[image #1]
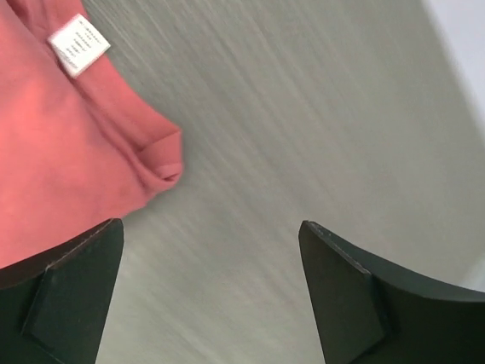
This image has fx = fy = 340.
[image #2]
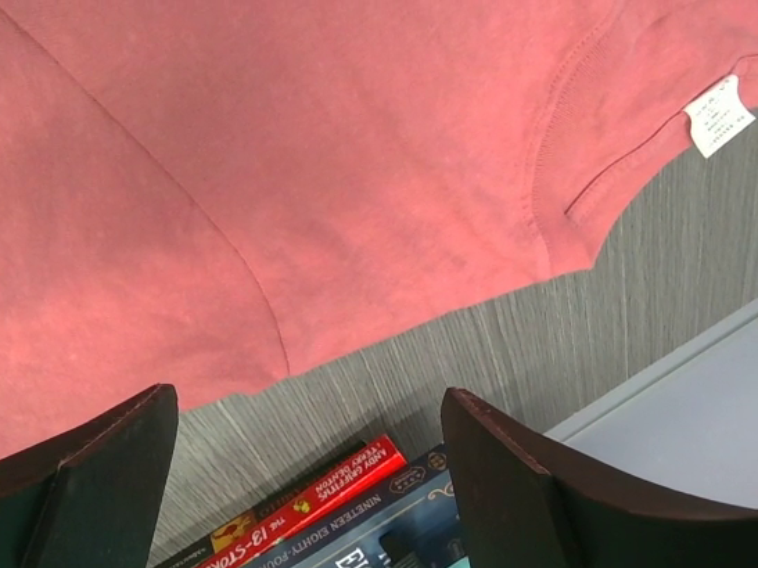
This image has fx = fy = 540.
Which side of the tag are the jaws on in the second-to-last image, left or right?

Right.

